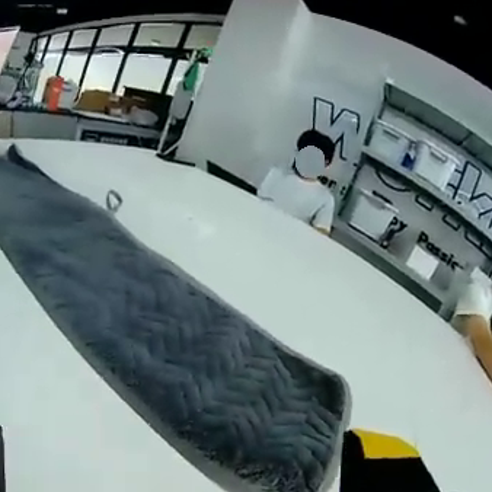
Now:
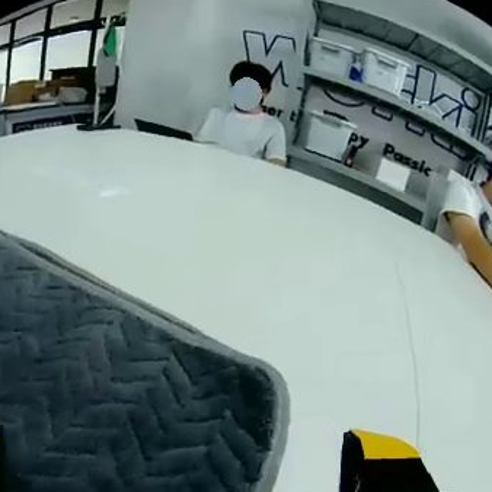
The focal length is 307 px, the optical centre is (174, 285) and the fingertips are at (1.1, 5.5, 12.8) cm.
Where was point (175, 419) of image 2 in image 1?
[285, 396]
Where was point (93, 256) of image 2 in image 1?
[209, 279]
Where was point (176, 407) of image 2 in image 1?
[285, 389]
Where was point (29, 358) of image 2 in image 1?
[187, 338]
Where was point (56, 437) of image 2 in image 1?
[217, 392]
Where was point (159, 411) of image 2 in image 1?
[276, 389]
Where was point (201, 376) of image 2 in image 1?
[297, 374]
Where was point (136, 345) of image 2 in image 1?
[256, 347]
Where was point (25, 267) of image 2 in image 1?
[164, 271]
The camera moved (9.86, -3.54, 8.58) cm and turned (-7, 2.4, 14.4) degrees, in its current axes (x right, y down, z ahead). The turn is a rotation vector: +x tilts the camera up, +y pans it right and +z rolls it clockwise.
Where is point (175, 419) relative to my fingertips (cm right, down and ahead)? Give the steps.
Match in image 1: (285, 396)
Lens distortion: too large to triangulate
Depth ≈ 15.7 cm
Right of the camera ≈ 0.1 cm
Down from the camera ≈ 7.4 cm
From the fingertips = (right, down, depth) - fingertips = (0.1, 7.4, 15.7) - (1.1, 5.5, 12.8) = (-1.0, 1.9, 2.9) cm
Between the fingers? no
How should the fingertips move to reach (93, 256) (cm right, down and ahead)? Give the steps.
Match in image 1: (209, 279)
Lens distortion: small
Corrected for the turn = (209, 279) rotated by (7, -2.4, -14.4) degrees = (189, 235)
Parallax in x = 189 - 93 = 96 px
Pixels from centre = 189 - 174 = 15 px
Depth = (focal length * move right - pixels from centre * move ahead) / parallax = (307 * 9.86 - 15 * 8.58) / 96 = (3027.02 - 128.7) / 96 = 2898.32 / 96 = 30.2 cm
Right of the camera = (x - centre x) * depth / focal length = (93 - 174) * 30.2 / 307 = -8.0 cm
Down from the camera = (y - centre y) * depth / focal length = (256 - 285) * 30.2 / 307 = -2.9 cm
From the fingertips = (right, down, depth) - fingertips = (-8.0, -2.9, 30.2) - (1.1, 5.5, 12.8) = (-9.1, -8.4, 17.4) cm
Between the fingers? no
